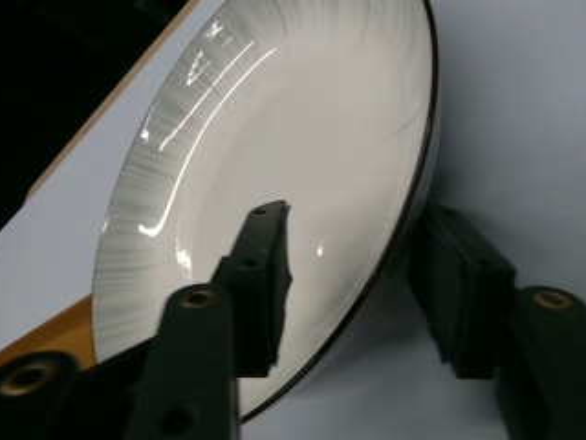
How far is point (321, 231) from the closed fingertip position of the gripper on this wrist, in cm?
2.2

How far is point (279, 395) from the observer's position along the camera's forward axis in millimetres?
81

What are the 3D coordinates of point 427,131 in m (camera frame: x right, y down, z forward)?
(0.025, -0.016, 0.071)

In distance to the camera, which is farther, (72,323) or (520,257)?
(72,323)

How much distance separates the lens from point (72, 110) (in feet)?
3.976

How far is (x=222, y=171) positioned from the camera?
0.192 m

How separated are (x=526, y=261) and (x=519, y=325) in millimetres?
39

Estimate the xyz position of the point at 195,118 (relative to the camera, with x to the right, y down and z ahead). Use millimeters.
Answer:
(-50, -53, 210)

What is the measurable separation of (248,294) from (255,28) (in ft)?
0.491

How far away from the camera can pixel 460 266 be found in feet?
0.222

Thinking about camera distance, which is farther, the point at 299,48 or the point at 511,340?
the point at 299,48

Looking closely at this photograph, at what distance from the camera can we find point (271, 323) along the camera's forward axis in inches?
3.04

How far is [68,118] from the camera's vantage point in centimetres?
120.3

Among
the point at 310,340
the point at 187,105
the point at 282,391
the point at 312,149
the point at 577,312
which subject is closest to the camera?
the point at 577,312

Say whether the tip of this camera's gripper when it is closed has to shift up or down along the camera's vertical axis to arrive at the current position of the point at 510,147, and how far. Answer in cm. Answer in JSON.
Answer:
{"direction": "up", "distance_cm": 2.6}

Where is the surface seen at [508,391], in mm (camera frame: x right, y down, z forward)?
(35, 28, 63)

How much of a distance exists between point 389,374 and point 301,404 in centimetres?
3.3

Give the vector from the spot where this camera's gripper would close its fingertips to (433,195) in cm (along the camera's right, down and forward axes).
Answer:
(2.6, -1.4, 0.5)

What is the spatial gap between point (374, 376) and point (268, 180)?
0.288ft

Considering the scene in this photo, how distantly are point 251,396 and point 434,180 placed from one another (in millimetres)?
79

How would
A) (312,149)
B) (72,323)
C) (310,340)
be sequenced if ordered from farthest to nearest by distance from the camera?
(72,323), (312,149), (310,340)

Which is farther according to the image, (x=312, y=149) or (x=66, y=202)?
(x=66, y=202)

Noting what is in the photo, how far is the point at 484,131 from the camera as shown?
11.2 centimetres

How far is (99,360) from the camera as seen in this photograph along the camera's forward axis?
0.155 m

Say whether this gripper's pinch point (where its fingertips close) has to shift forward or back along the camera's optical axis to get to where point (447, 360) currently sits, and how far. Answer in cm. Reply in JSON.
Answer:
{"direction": "back", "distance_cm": 3.4}

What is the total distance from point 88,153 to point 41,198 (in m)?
0.138

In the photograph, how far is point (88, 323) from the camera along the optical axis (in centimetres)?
25.9
